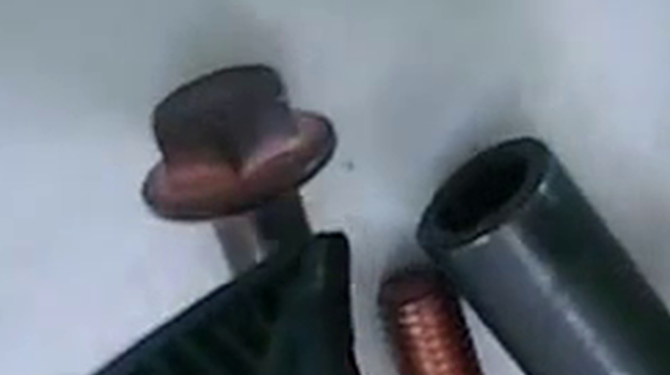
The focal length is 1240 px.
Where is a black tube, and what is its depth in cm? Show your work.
Location: (508, 227)
Edge pixels: (505, 345), (623, 250)
Apparent size = sqrt((623 - 505)^2 + (345 - 250)^2) = 151 px
Physical size ≈ 1.9 cm
Depth = focal length * physical size / apparent size = 1240 * 1.9 / 151 = 15.6 cm
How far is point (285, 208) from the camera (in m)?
0.143
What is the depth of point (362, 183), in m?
0.154
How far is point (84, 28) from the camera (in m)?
0.142
